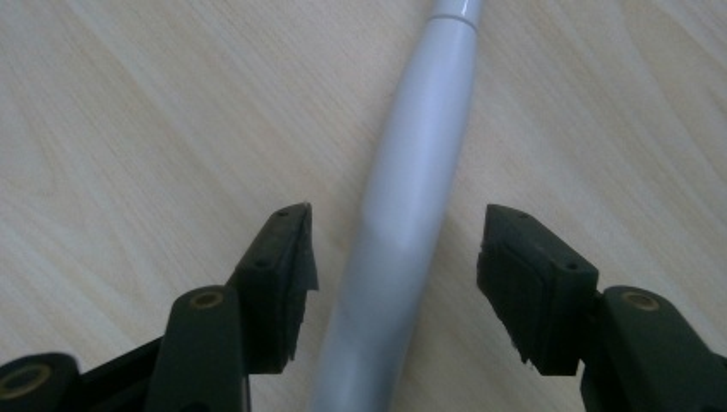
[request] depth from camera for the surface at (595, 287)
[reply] 6.8 cm.
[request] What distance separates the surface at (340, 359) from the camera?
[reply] 10.8 cm.
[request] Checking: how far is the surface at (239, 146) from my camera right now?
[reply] 13.2 cm.
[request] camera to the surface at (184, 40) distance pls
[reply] 13.3 cm.
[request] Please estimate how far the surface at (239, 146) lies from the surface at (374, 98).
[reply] 5.1 cm.
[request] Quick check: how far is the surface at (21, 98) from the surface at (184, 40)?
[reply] 6.3 cm.
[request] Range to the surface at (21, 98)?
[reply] 13.4 cm.
